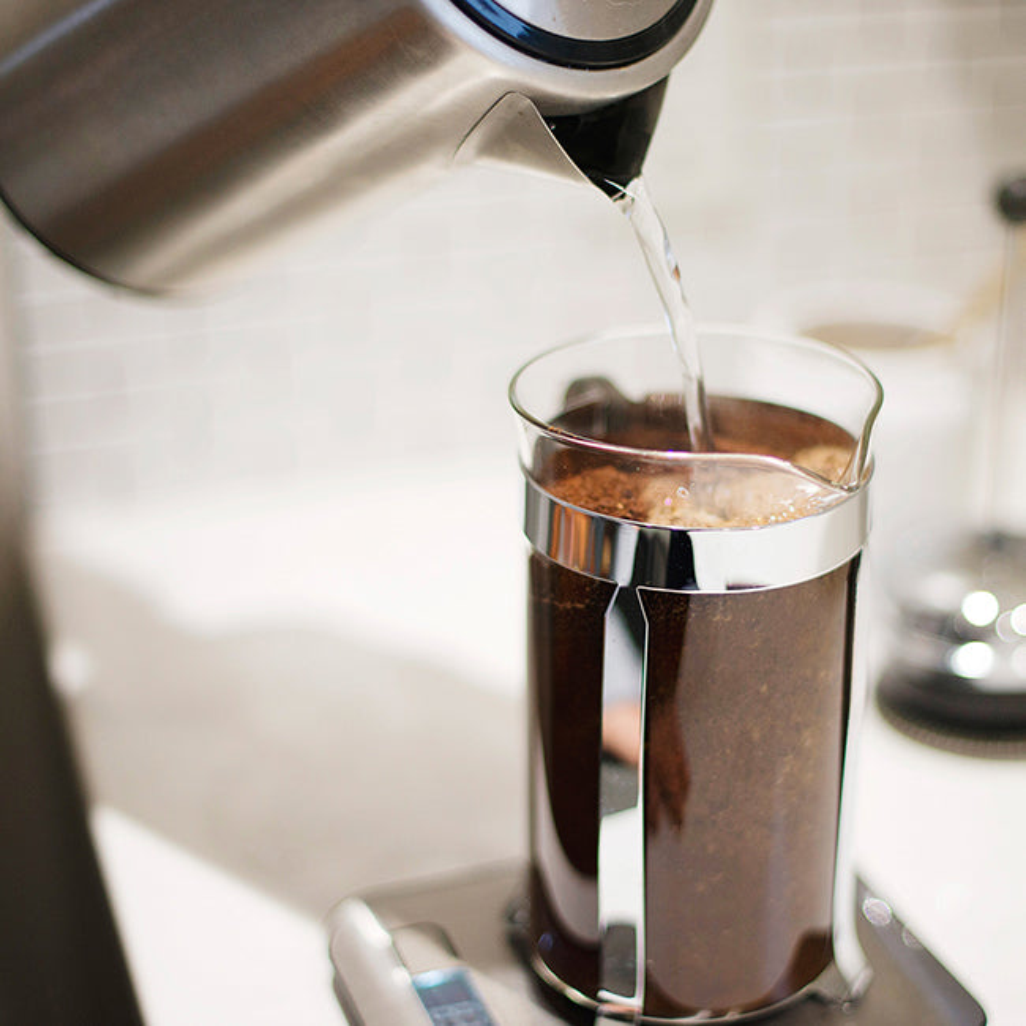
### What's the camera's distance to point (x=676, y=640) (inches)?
20.4 in

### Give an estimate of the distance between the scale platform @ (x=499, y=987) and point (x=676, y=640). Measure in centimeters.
13.7 cm

